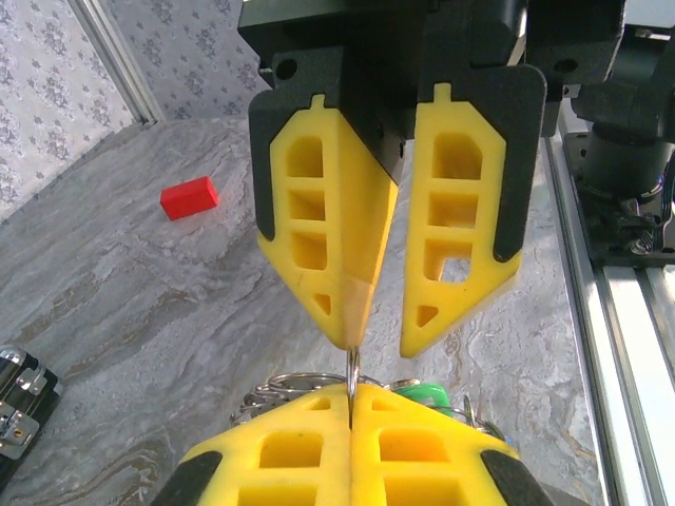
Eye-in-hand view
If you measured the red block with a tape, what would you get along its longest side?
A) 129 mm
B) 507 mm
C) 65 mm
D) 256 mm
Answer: C
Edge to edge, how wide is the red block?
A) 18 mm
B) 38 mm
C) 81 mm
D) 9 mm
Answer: B
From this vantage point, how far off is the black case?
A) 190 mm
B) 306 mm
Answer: B
